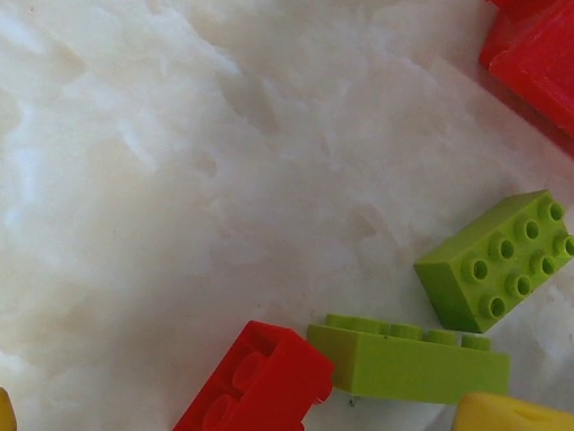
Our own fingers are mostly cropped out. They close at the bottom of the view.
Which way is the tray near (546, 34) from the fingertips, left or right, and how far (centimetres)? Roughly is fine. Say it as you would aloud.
right by eleven centimetres
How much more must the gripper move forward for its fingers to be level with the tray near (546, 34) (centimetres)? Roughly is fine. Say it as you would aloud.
eleven centimetres
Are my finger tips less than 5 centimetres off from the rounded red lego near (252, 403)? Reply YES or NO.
YES
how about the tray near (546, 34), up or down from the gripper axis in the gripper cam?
up
